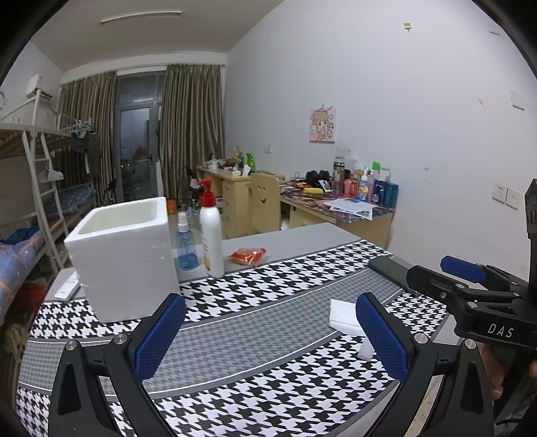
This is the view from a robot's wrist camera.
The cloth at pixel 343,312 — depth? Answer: 31.4 centimetres
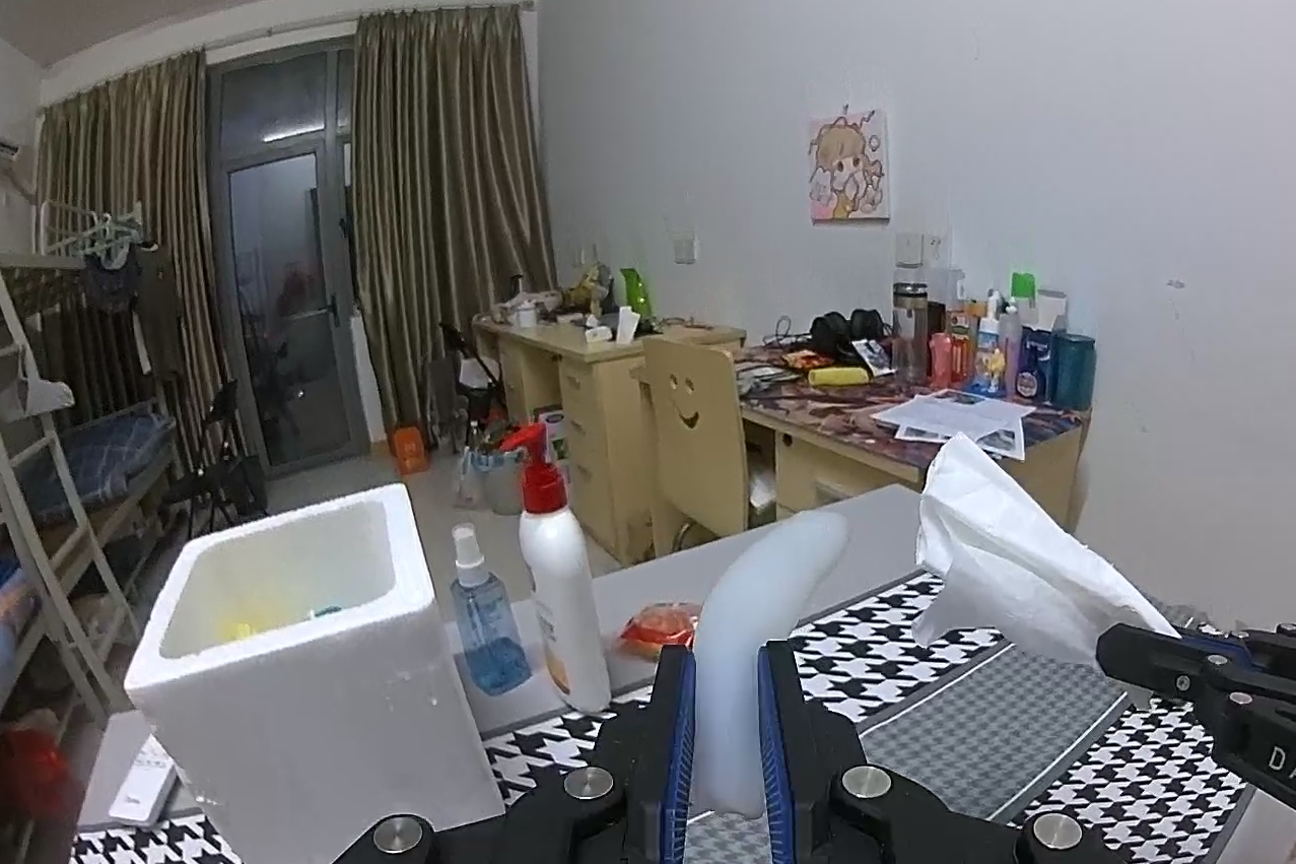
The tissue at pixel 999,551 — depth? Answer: 18.4 centimetres
